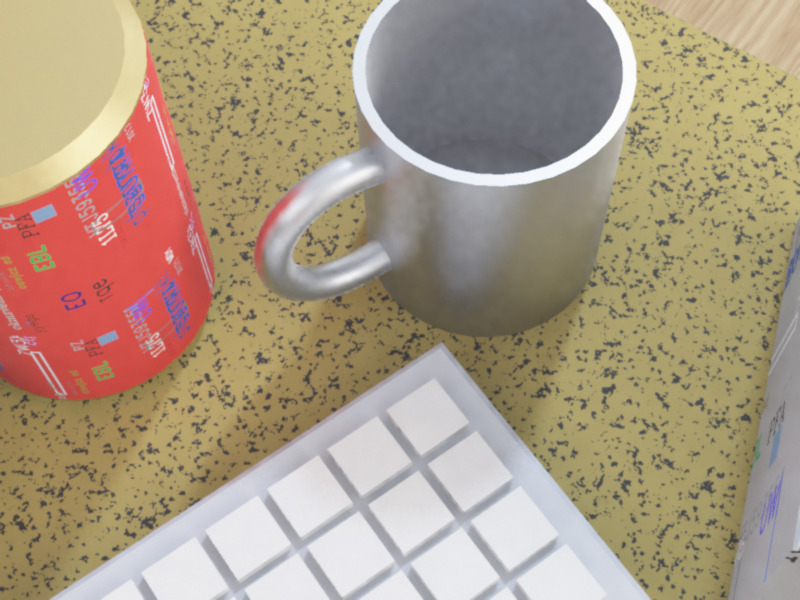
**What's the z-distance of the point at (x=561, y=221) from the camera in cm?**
About 32.4 centimeters

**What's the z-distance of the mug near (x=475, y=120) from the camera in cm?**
About 39.2 centimeters

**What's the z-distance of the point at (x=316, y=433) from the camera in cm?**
About 34.5 centimeters

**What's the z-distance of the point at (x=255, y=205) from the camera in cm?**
About 39.6 centimeters

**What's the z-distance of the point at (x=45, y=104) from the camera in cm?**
About 28.0 centimeters

